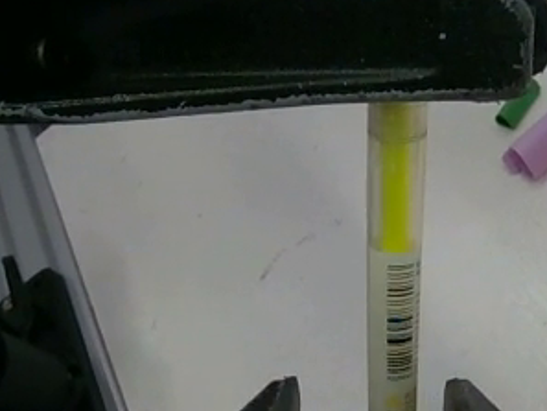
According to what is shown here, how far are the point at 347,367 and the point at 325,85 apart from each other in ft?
0.983

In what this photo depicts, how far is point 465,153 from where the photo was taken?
413 millimetres

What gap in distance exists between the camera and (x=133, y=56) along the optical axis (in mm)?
110

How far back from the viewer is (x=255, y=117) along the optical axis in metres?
0.516

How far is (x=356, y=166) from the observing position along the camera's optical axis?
448mm

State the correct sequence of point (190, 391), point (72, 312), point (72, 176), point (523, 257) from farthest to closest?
point (72, 176) → point (72, 312) → point (190, 391) → point (523, 257)

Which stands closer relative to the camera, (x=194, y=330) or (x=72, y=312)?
(x=194, y=330)

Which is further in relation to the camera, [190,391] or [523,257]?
[190,391]

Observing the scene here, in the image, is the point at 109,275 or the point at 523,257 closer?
the point at 523,257

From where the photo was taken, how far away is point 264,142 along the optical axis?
1.636 ft

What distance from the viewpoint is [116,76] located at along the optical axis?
112mm

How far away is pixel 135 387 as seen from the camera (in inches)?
17.69

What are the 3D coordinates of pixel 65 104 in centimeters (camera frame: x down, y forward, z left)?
(-1.5, 11.3, 3.0)

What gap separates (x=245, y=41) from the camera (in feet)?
0.342

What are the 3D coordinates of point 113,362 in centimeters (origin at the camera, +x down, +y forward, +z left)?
(10.0, 46.9, 10.1)

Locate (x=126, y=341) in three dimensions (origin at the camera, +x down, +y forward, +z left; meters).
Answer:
(0.087, 0.473, 0.093)

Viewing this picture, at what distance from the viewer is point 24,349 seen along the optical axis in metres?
0.429

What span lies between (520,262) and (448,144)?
92 mm

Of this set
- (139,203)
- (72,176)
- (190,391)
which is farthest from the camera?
(72,176)

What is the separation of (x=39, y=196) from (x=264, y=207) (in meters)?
0.207

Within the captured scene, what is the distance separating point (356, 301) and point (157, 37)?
308 mm

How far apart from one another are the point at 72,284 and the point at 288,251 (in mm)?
166

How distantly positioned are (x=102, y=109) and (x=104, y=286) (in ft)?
1.345
